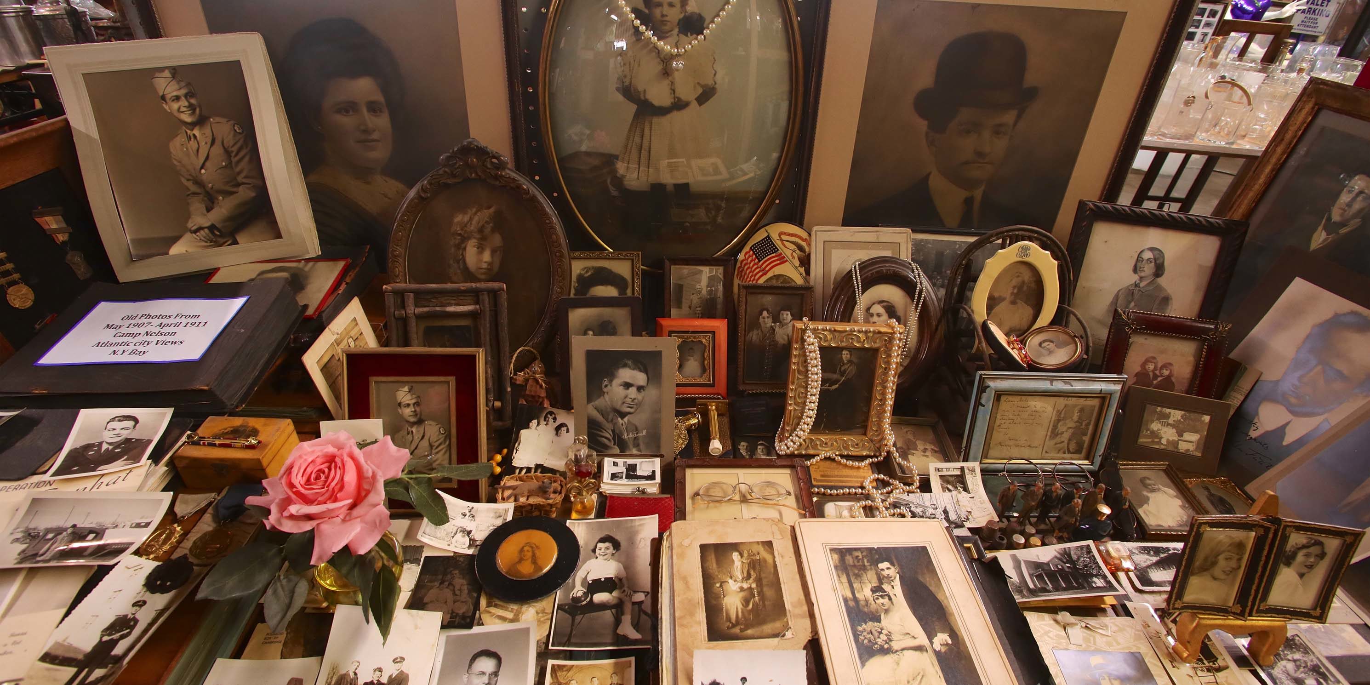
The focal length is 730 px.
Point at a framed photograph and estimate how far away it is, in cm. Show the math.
Position in the image: (185, 152)
Opposite edges: (92, 45), (273, 256)
Span in pixels = sqrt((273 - 92)^2 + (256 - 45)^2) = 278 px
Real span ≈ 29.7 cm
Depth = focal length * real span / span in pixels = 730 * 29.7 / 278 = 78.0 cm
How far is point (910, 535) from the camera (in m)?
0.670
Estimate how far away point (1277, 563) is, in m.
0.627
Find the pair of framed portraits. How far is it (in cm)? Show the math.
Position in the image: (1262, 567)
Opposite edges: (1176, 574), (1350, 561)
Span in pixels = sqrt((1350 - 1176)^2 + (574 - 561)^2) = 174 px
Real span ≈ 15.2 cm
Depth = focal length * real span / span in pixels = 730 * 15.2 / 174 = 63.8 cm
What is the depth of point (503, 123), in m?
0.850
